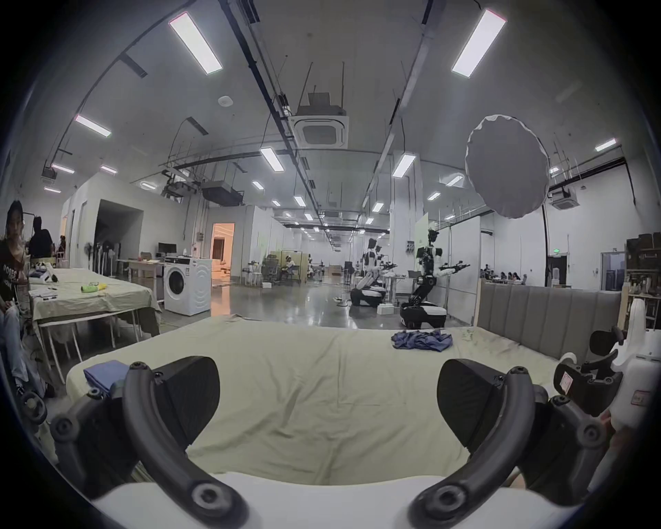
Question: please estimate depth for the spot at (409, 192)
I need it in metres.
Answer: It's about 6.41 m away.

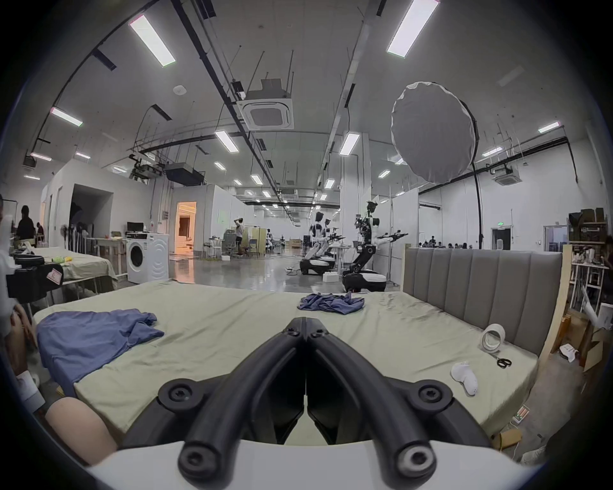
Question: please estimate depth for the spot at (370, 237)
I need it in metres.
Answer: It's about 2.75 m away.

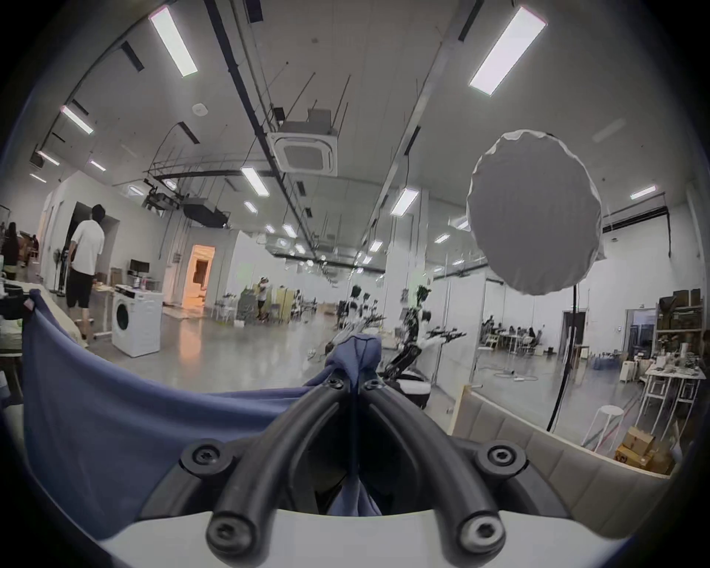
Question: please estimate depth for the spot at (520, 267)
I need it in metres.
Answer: It's about 0.90 m away.

